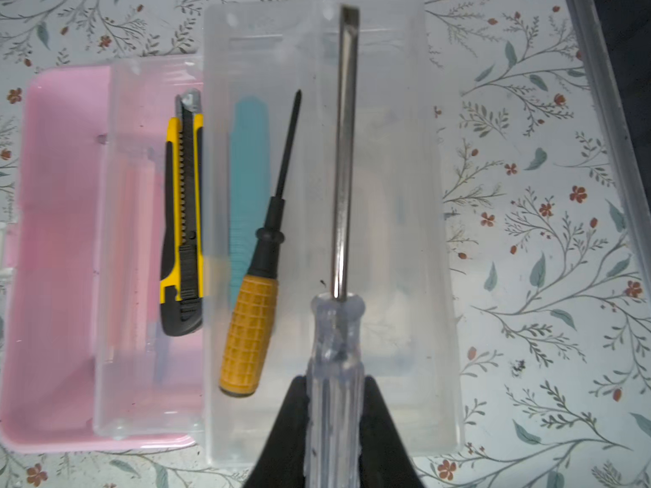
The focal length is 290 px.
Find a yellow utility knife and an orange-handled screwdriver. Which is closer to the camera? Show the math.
Yellow utility knife: at (183, 213), depth: about 19.4 cm
Orange-handled screwdriver: at (249, 335), depth: about 14.1 cm
Compare the depths: 14.1 < 19.4
Closer to the camera: orange-handled screwdriver
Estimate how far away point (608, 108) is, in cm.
30.4
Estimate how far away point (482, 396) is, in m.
0.260
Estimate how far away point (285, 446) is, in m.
0.063
